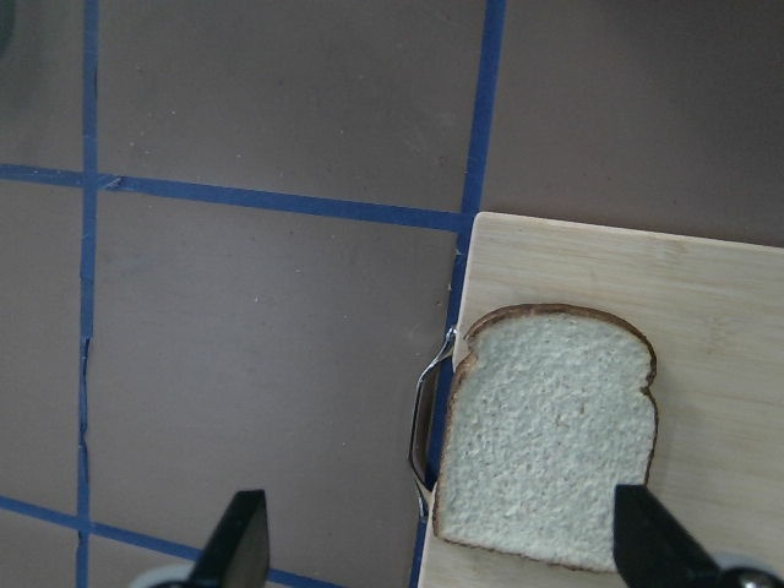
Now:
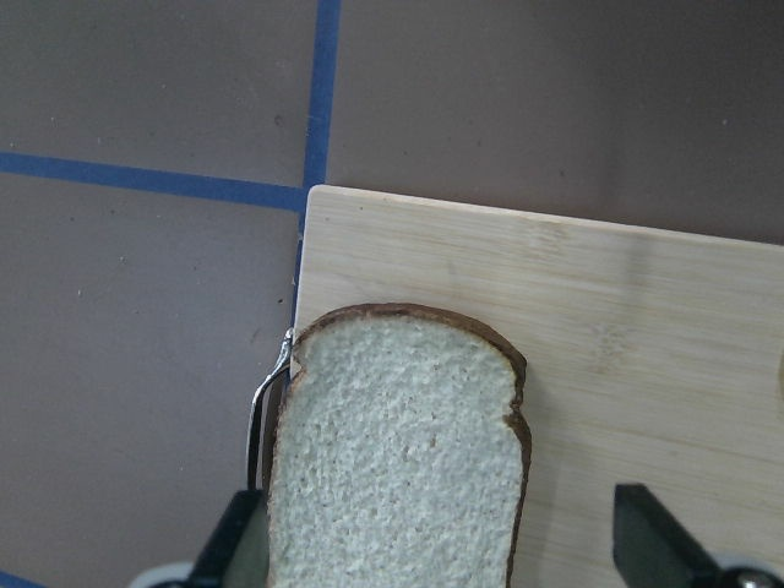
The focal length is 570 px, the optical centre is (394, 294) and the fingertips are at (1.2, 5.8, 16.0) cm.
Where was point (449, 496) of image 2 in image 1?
[592, 451]
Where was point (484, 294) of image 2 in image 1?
[618, 295]
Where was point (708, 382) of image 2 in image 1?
out of view
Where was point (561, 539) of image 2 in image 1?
[675, 482]
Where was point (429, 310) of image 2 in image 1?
[580, 308]
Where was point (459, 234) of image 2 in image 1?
[600, 250]
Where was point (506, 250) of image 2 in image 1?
[637, 261]
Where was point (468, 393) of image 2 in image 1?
[612, 371]
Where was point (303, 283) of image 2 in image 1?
[467, 289]
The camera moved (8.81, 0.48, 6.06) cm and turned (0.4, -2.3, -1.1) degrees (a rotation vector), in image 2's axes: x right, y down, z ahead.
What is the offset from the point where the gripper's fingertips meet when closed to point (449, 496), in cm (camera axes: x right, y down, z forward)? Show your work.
In image 1: (592, 451)
Lens distortion: small
Without the rotation = (592, 451) rotated by (-0.4, 2.3, 1.1) degrees = (615, 462)
Shift in x = 615 - 449 = 166 px
Pixels from centre = 615 - 394 = 221 px
Depth = (focal length · move right - pixels from centre · move ahead) / shift = (570 · 8.81 - 221 · 6.06) / 166 = (5021.7 - 1339.26) / 166 = 3682.44 / 166 = 22.2 cm
Right of the camera = (x - centre x) · depth / focal length = (449 - 394) · 22.2 / 570 = 2.1 cm
Down from the camera = (y - centre y) · depth / focal length = (496 - 294) · 22.2 / 570 = 7.9 cm
From the fingertips = (right, down, depth) - fingertips = (2.1, 7.9, 22.2) - (1.2, 5.8, 16.0) = (0.9, 2.1, 6.2) cm
Is that point where the fingertips would close? no
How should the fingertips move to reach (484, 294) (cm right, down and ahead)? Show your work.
In image 1: (618, 295)
Lens distortion: small
Without the rotation = (618, 295) rotated by (-0.4, 2.3, 1.1) degrees = (645, 304)
Shift in x = 645 - 484 = 161 px
Pixels from centre = 645 - 394 = 251 px
Depth = (focal length · move right - pixels from centre · move ahead) / shift = (570 · 8.81 - 251 · 6.06) / 161 = (5021.7 - 1521.06) / 161 = 3500.64 / 161 = 21.7 cm
Right of the camera = (x - centre x) · depth / focal length = (484 - 394) · 21.7 / 570 = 3.4 cm
Down from the camera = (y - centre y) · depth / focal length = (294 - 294) · 21.7 / 570 = 0.0 cm
From the fingertips = (right, down, depth) - fingertips = (3.4, 0.0, 21.7) - (1.2, 5.8, 16.0) = (2.2, -5.8, 5.7) cm
Is that point where the fingertips would close? no
